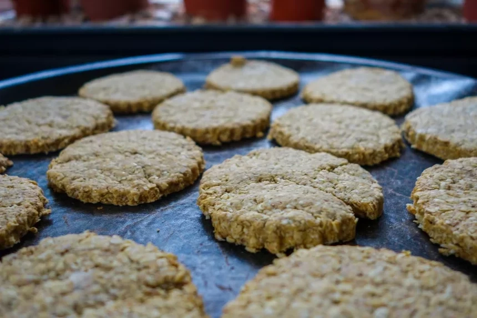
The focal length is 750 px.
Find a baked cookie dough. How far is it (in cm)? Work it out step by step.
Position in the image: (287, 199)
Opposite edges: (197, 201), (382, 197)
Apparent size = √((382 − 197)² + (201 − 197)²) = 185 px
Actual size ≈ 7.0 cm
Distance = focal length × actual size ÷ apparent size = 750 × 7.0 ÷ 185 = 28.4 cm
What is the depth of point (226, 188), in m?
0.294
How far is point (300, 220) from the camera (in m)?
0.266
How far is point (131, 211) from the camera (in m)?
0.294
